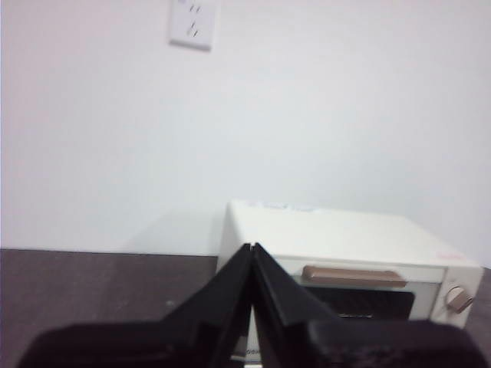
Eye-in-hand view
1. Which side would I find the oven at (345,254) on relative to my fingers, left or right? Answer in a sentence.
Relative to my fingers, the oven at (345,254) is on my right.
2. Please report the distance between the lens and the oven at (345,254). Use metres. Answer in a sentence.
In this image, the depth of the oven at (345,254) is roughly 0.487 meters.
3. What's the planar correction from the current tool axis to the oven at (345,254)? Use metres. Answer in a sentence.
Aligning the claw with the oven at (345,254) in the gripper's own frame takes 0.131 meters right and 0.191 meters down.
